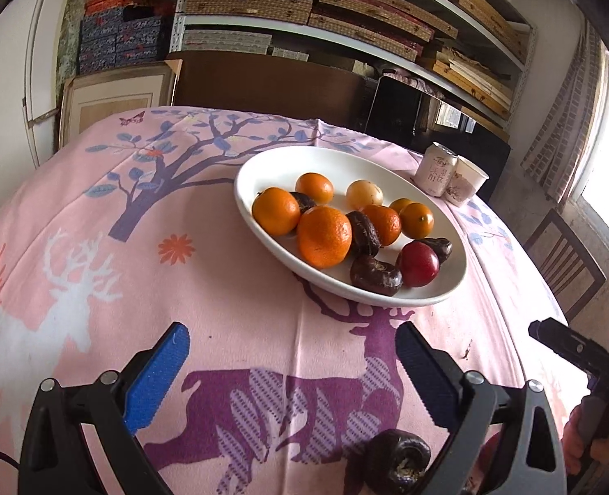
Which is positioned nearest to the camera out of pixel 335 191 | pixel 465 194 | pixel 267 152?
pixel 267 152

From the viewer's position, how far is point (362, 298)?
6.16 inches

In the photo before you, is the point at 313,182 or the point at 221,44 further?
the point at 221,44

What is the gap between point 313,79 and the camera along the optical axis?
3.019ft

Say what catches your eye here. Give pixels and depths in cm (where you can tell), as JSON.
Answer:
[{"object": "dark passion fruit", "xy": [396, 461]}, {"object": "white plate", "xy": [445, 275], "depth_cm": 21.7}]

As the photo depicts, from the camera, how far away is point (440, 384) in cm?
6.8

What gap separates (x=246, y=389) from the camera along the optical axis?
12.7cm

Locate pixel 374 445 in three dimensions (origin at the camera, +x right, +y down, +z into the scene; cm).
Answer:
(4.0, 10.7, 10.2)

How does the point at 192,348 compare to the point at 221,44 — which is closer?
the point at 192,348

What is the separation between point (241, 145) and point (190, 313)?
29.5cm

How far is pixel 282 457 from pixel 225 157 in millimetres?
337

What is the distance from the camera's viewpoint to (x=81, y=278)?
13.7cm

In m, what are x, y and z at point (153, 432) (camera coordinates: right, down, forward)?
(-0.080, 0.100, 0.090)

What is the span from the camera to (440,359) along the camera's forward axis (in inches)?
3.04

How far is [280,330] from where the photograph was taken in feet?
0.531

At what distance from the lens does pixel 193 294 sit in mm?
163

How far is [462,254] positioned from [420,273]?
87 mm

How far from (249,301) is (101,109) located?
4.047ft
